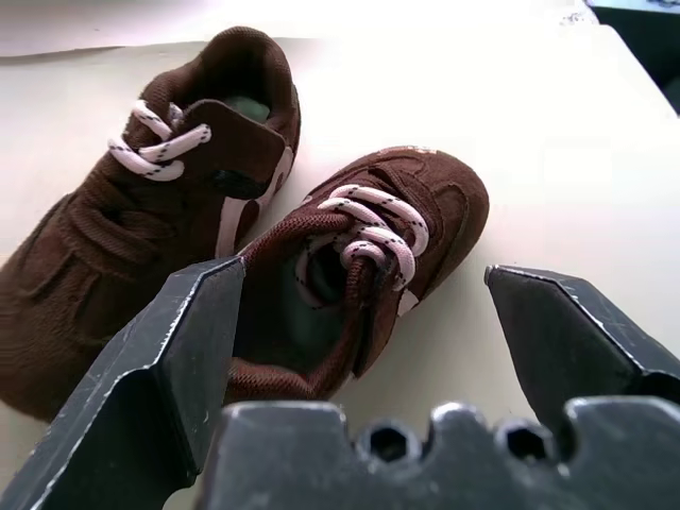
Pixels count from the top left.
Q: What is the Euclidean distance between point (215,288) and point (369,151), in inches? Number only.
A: 6.3
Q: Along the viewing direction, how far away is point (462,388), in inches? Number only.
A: 6.7
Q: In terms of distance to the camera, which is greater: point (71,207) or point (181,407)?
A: point (71,207)
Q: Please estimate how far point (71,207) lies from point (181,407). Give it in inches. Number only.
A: 4.2
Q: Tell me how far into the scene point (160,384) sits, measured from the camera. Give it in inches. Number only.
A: 2.3
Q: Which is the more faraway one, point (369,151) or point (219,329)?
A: point (369,151)
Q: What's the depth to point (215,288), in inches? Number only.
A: 3.1
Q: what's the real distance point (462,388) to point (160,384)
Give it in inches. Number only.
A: 5.5
